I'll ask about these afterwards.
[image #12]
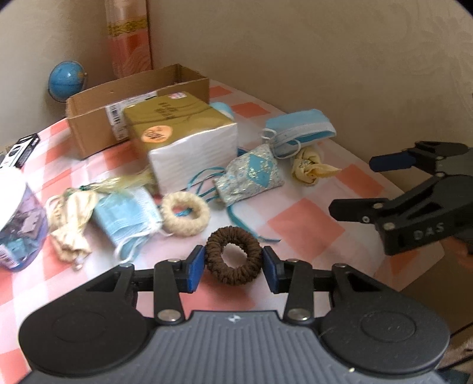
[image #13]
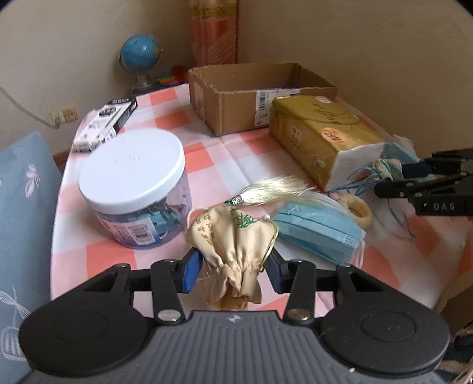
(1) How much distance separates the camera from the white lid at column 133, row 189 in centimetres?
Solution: around 15.0 cm
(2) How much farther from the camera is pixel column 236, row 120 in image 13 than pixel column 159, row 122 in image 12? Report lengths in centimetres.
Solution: 8.4 cm
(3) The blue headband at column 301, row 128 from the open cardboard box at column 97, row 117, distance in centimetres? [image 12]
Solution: around 25.8 cm
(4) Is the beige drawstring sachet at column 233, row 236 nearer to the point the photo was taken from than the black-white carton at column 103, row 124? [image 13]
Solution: yes
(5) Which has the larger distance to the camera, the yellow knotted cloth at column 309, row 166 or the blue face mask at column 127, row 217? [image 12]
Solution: the yellow knotted cloth
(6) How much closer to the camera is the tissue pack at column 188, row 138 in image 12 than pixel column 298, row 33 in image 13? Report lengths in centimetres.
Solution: 27.6 cm
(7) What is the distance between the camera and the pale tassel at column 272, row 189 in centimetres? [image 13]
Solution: around 22.6 cm
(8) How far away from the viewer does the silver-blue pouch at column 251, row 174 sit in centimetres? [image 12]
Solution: around 21.2 cm
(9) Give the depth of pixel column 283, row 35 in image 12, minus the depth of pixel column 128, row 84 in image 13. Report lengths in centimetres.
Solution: -72.8 cm
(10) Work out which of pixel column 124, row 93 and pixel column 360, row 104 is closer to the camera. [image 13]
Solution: pixel column 360, row 104
